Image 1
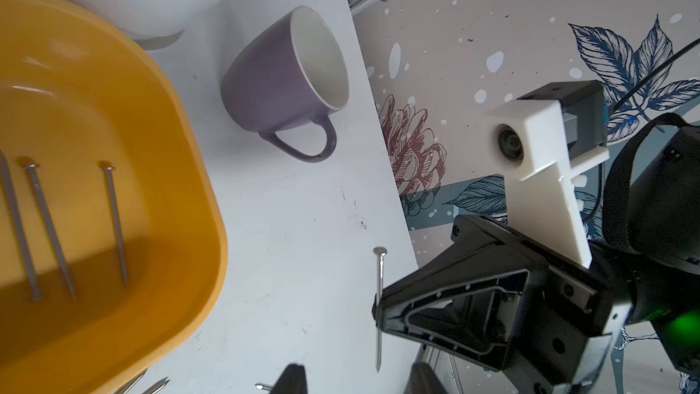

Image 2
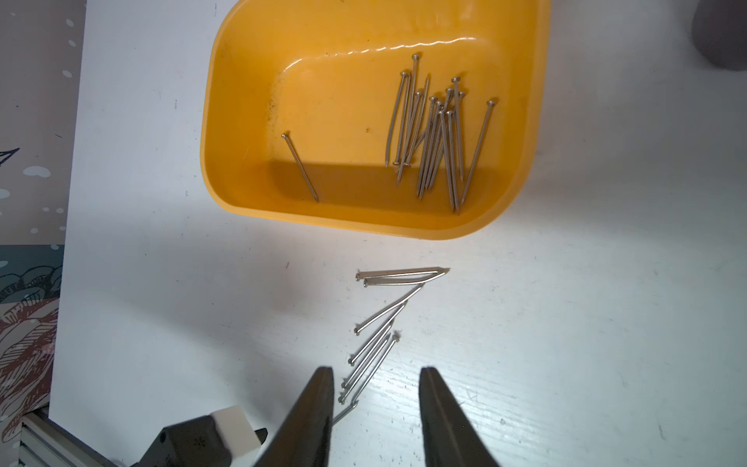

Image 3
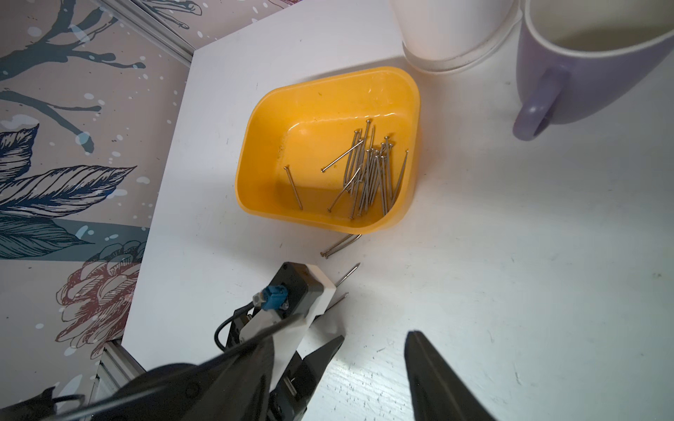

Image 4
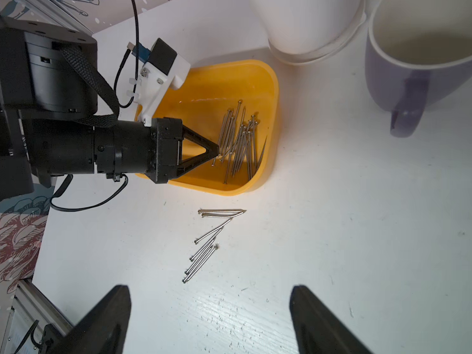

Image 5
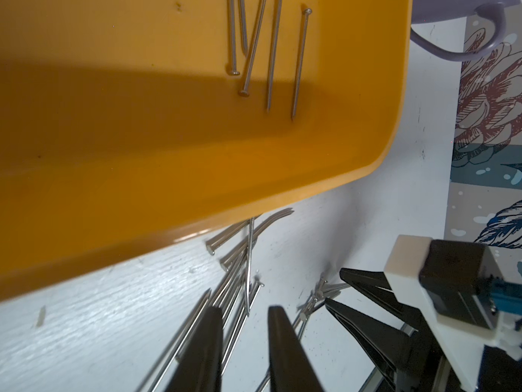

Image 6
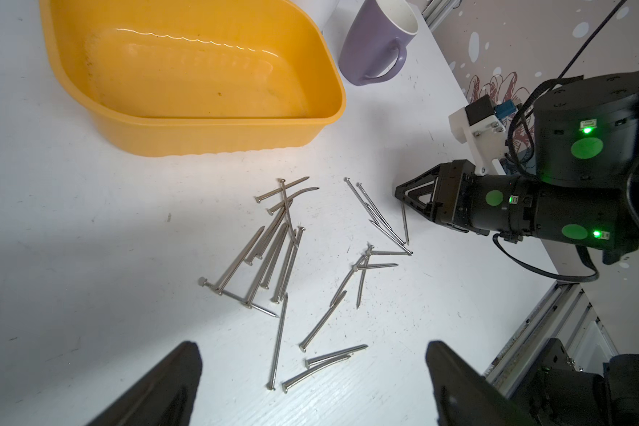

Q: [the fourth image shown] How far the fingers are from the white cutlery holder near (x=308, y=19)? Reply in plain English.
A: Around 266 mm to the white cutlery holder near (x=308, y=19).
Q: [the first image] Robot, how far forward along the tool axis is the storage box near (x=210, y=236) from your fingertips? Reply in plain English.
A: The storage box near (x=210, y=236): 93 mm.
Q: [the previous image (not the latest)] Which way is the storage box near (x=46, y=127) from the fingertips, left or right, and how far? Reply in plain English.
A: Approximately 78 mm to the left.
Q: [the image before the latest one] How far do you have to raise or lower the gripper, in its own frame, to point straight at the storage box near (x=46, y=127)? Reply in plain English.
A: It's 58 mm up.
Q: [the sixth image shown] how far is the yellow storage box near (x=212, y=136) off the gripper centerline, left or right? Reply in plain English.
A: Something like 88 mm to the left.
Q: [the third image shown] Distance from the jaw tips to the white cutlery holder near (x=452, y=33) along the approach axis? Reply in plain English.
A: 207 mm along the approach axis.
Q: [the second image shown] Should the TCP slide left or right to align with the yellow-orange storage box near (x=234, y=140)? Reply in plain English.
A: left
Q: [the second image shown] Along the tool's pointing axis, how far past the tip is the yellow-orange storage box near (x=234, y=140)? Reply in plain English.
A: Around 182 mm to go.
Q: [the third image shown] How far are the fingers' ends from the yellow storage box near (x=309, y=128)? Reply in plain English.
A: Something like 319 mm.
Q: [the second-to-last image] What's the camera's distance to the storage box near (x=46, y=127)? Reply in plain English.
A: The depth is 98 mm.
